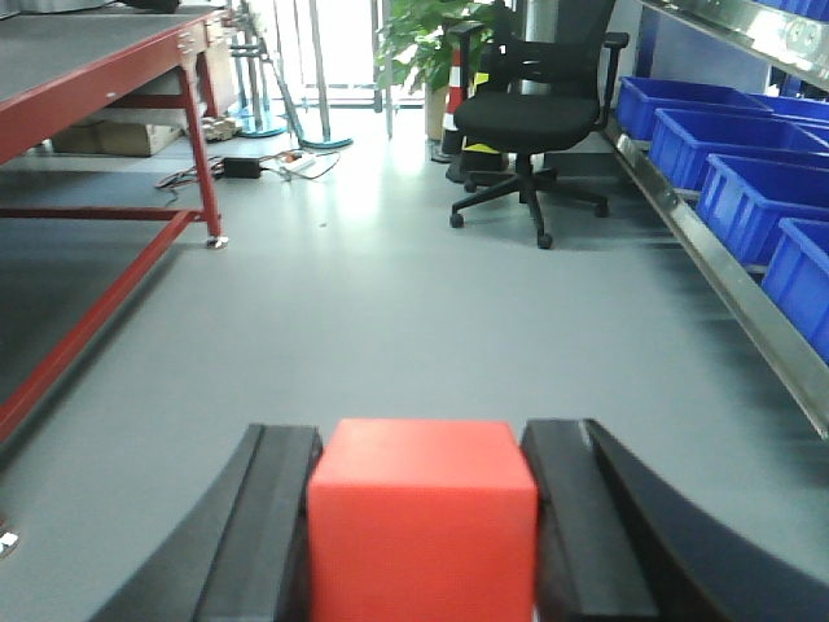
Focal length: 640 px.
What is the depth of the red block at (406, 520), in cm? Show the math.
True span ≈ 3.1 cm
Edge pixels: (310, 520), (535, 520)
Span in pixels = 535 - 310 = 225 px
Depth = focal length × true span / span in pixels = 640 × 3.1 / 225 = 8.8 cm
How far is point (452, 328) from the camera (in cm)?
194.3
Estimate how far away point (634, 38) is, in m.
2.634
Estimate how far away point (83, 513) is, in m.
1.398
